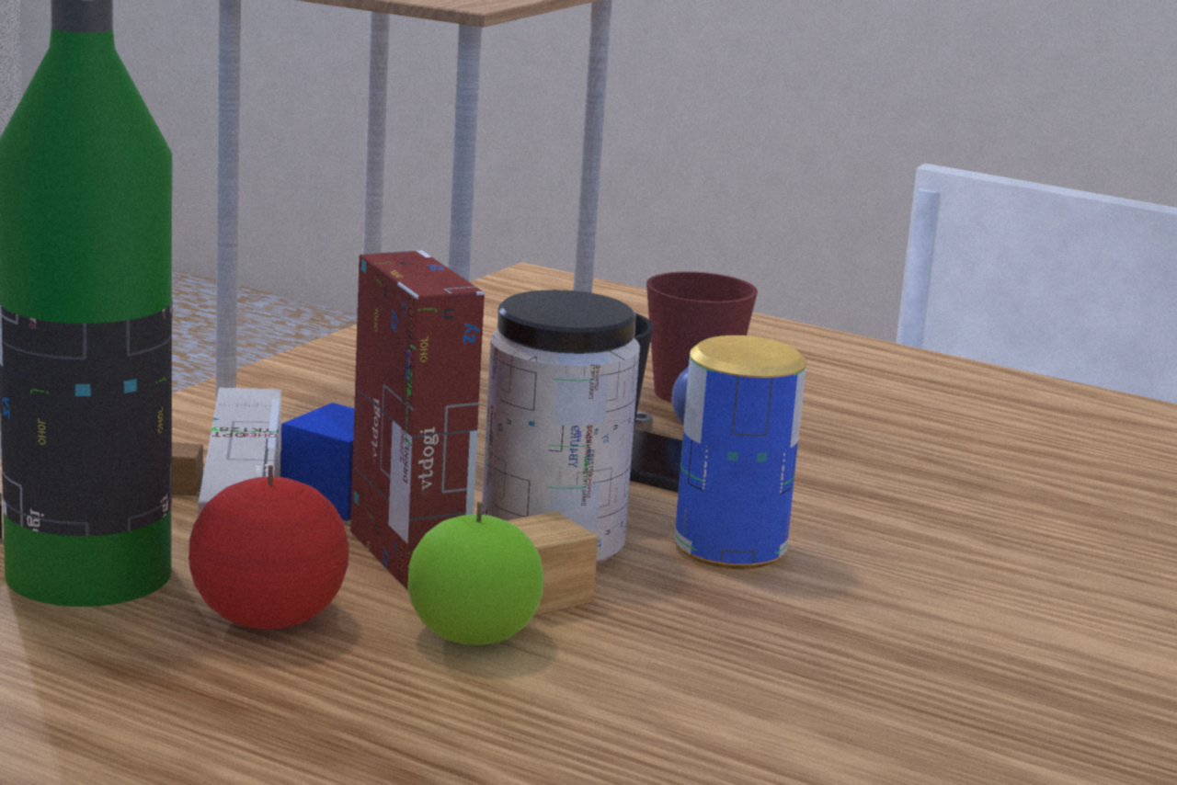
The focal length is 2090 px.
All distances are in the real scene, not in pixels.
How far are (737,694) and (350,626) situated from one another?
0.675 ft

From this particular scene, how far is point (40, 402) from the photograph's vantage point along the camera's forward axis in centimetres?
105.6

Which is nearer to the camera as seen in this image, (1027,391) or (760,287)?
(1027,391)

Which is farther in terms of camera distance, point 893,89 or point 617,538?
point 893,89

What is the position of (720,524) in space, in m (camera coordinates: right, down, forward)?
(0.075, 0.075, 1.183)

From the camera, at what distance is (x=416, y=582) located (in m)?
1.06

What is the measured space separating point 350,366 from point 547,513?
15.24 inches

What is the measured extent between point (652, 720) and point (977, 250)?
5.769 ft

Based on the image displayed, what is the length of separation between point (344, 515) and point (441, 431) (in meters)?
0.14

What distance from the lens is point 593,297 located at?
3.901ft

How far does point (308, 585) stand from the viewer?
1050mm

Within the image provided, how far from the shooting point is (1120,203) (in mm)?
2565

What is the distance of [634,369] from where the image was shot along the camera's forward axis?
3.813 ft

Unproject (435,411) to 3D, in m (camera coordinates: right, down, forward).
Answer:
(-0.081, 0.010, 1.110)

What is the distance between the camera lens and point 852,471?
4.462ft

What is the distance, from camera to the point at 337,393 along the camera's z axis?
4.718 feet
